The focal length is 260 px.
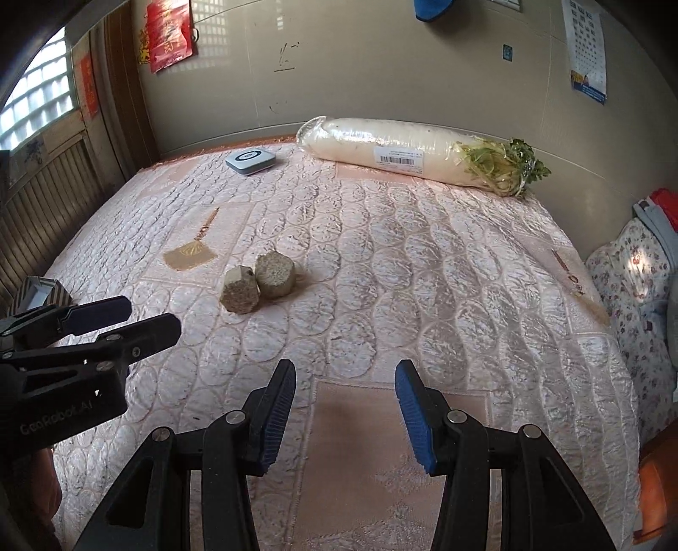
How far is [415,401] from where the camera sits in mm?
86

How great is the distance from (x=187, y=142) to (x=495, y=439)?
90.0 cm

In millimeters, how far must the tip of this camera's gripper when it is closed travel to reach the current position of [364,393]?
20

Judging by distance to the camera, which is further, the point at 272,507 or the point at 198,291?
the point at 198,291

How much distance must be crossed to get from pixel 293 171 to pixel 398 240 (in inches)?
7.87

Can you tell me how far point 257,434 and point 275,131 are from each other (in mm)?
722

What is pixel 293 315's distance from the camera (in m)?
0.172

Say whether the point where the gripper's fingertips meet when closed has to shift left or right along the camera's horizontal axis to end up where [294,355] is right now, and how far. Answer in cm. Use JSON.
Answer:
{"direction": "left", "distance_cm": 2.9}

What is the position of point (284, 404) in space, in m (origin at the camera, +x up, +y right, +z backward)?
(-0.041, -0.022, -0.097)

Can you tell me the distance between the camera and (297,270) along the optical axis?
20.0 cm

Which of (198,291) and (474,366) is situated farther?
(198,291)

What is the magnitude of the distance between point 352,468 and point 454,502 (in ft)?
0.264

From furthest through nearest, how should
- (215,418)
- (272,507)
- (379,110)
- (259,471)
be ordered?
1. (379,110)
2. (215,418)
3. (272,507)
4. (259,471)

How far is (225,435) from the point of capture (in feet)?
0.215

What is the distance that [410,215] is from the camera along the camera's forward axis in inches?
9.32

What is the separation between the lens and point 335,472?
4.32 inches

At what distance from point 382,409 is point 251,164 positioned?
347 millimetres

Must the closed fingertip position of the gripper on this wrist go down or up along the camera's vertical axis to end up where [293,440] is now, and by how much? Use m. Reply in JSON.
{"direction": "down", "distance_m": 0.036}

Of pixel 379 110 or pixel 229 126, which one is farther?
pixel 229 126

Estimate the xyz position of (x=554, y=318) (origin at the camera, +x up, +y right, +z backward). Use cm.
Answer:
(-1.4, 16.5, -15.1)

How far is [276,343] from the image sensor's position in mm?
159

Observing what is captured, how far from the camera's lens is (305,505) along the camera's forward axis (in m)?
0.098

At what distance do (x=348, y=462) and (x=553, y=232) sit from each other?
30.8 centimetres

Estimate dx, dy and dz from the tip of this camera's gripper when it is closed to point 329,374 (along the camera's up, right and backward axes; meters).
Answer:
(-0.005, -0.007, -0.016)

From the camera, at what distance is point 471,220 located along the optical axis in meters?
0.227

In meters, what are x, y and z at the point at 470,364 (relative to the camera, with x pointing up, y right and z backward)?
(-0.038, 0.079, -0.141)

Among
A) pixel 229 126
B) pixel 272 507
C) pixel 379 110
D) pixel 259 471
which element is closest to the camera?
pixel 259 471
